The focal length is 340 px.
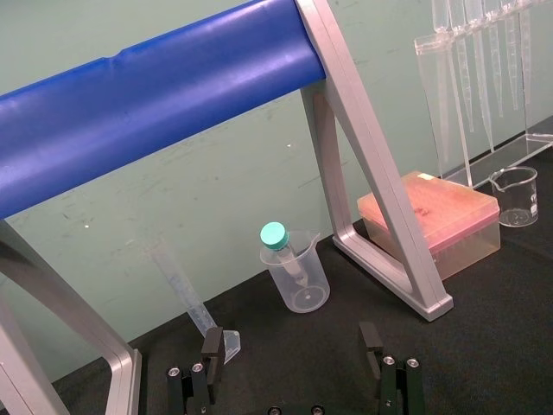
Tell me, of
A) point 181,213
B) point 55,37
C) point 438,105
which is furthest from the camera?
point 181,213

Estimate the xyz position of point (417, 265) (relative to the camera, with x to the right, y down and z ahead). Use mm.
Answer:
(102, 43, 253)

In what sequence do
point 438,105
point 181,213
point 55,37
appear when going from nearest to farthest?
1. point 438,105
2. point 55,37
3. point 181,213

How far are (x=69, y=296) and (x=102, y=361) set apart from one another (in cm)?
12.9

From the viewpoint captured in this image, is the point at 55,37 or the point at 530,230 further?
the point at 55,37

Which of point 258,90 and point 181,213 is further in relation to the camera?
point 181,213

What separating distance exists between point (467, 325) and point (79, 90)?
1.053 feet

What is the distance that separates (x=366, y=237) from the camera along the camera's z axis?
1.285 feet

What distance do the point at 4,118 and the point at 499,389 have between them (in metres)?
0.36

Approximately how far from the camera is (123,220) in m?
0.64

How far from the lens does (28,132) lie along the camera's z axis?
0.754ft

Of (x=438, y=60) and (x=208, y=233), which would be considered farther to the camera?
(x=208, y=233)

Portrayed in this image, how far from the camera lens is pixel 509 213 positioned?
1.018 feet

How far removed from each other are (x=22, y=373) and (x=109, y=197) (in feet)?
1.40

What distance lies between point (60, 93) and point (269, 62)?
144 millimetres

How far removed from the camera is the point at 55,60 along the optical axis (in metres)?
0.53

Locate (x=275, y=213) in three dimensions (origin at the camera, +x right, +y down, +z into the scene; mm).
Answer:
(-9, 11, 709)

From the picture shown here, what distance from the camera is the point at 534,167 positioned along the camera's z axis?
37.4 centimetres

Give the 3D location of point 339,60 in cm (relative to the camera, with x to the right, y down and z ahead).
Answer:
(4.2, -10.3, 24.0)

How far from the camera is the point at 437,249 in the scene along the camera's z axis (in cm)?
27.2

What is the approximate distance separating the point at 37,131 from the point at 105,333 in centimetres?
21.3

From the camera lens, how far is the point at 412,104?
72.1cm

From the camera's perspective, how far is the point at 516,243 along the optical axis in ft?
0.97
